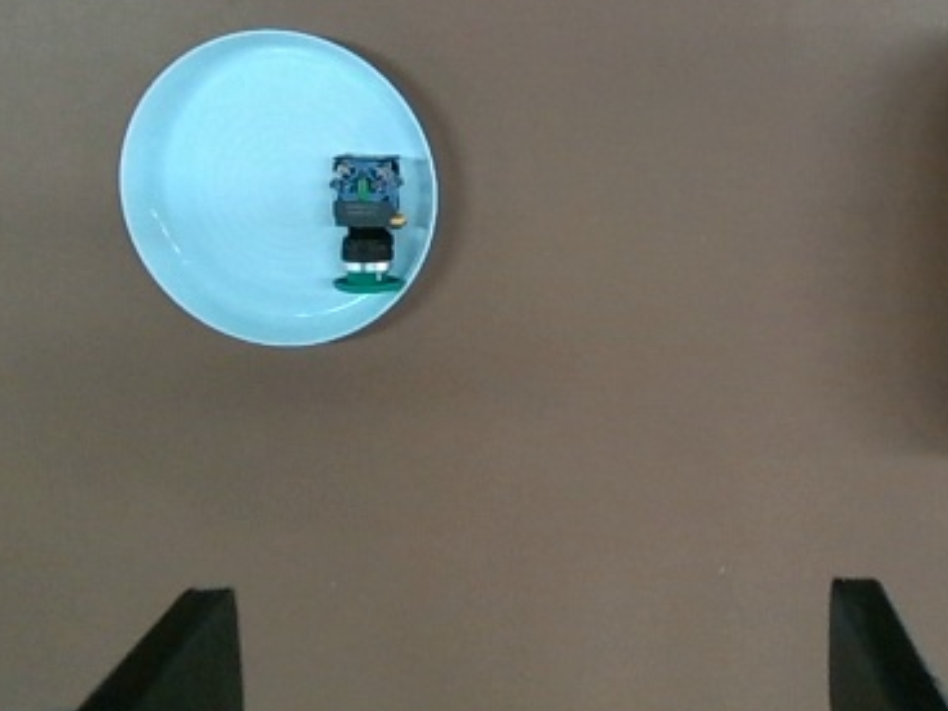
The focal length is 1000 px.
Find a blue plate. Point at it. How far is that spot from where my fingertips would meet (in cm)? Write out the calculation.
Where the fingertips would meet: at (540, 599), depth ≈ 16.4 cm
Blue plate: at (238, 132), depth ≈ 58.7 cm
Forward = object depth - fingertip depth = 58.7 - 16.4 = 42.3 cm
Right of the fingertips ≈ -20.5 cm
Down from the fingertips ≈ -11.5 cm
Total distance = √(forward² + right² + down²) = √(42.3² + (-20.5)² + (-11.5)²) = 48.4 cm
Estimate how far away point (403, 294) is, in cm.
60.2
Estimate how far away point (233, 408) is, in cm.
62.0
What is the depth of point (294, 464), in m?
0.63
